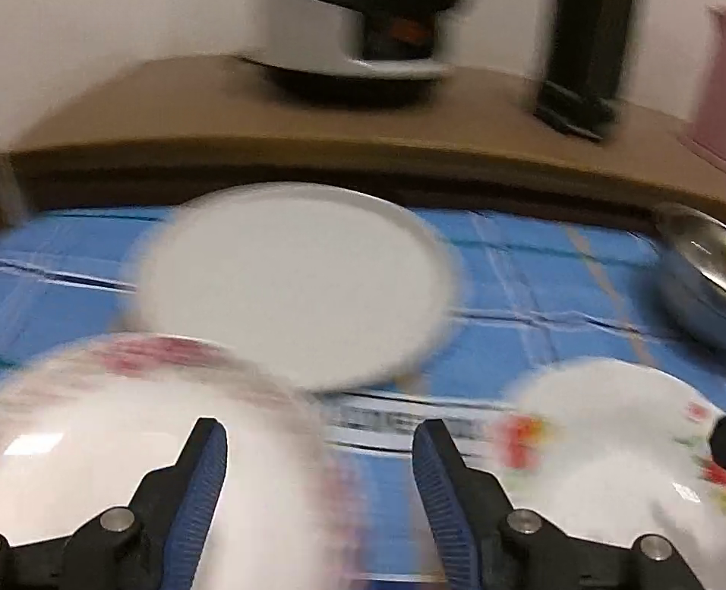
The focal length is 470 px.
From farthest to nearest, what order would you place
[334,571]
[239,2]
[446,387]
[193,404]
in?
[239,2], [446,387], [193,404], [334,571]

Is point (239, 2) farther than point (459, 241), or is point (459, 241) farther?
point (239, 2)

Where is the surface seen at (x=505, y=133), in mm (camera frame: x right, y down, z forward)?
(137, -153, 412)

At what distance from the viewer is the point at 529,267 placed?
317 millimetres

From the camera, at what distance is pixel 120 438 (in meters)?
0.180

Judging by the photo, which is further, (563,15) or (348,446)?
(563,15)

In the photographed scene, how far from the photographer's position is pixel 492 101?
0.506m

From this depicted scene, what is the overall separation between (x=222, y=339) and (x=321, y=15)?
0.956 ft

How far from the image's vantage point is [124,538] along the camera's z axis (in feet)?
0.209

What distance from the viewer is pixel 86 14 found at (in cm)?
44.1

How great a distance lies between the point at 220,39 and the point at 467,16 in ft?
1.284

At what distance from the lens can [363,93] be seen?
40.9 centimetres

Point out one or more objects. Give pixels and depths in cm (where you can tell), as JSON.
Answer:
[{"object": "red-flowered plate", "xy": [616, 471], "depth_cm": 19.1}, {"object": "pink-flowered plate", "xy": [95, 503]}]

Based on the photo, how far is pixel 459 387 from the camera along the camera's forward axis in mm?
231

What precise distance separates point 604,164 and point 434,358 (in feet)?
0.947

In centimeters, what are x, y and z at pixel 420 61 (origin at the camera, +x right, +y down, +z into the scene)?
(5.8, -22.0, 40.2)

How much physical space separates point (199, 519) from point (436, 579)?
114mm

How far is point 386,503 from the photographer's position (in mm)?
179
